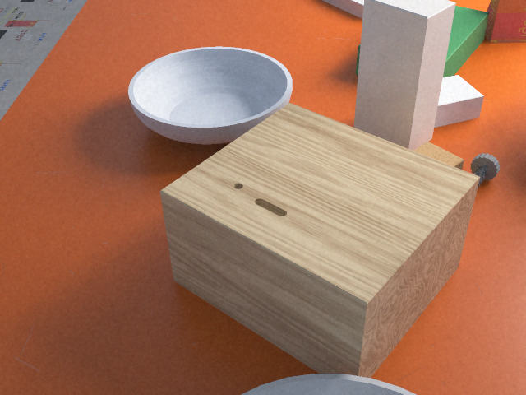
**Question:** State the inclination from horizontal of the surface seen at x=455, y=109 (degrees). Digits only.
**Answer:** 90

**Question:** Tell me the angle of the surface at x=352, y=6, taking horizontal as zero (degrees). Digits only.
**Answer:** 89

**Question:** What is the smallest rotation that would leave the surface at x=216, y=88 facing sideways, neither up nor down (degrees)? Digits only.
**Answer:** 64

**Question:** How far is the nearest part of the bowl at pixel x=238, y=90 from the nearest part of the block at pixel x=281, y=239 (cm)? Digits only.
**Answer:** 4.3

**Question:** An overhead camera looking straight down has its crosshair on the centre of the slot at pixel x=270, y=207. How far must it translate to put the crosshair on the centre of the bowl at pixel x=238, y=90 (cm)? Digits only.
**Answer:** 20.1

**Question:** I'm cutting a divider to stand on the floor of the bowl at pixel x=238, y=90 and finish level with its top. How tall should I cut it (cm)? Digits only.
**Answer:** 2.9

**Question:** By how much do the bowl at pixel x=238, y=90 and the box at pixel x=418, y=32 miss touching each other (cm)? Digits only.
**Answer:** 5.0

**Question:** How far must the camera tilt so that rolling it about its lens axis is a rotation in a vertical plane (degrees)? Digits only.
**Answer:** 39

